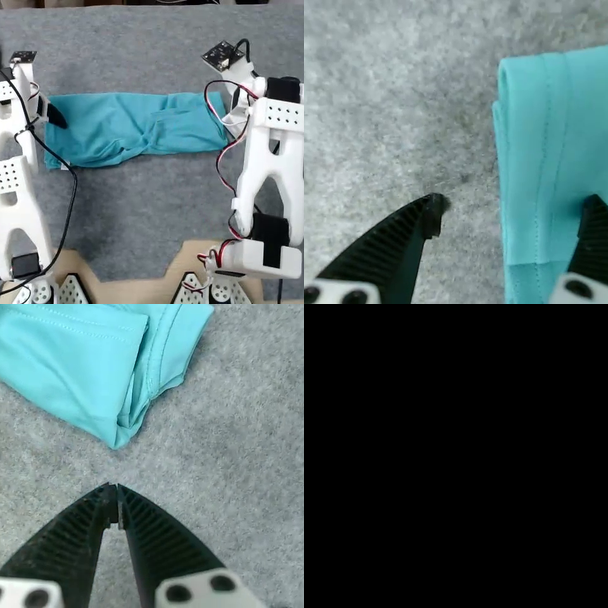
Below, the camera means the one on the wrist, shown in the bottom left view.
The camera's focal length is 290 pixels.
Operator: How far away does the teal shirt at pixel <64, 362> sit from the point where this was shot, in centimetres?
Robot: 18.8 centimetres.
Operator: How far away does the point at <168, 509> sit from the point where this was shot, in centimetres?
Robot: 24.6 centimetres.
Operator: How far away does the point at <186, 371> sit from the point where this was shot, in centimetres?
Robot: 21.5 centimetres.
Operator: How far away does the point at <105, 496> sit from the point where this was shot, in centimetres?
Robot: 12.0 centimetres.
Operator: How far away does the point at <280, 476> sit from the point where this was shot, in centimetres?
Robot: 26.0 centimetres.
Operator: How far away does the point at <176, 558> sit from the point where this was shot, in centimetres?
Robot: 8.8 centimetres.
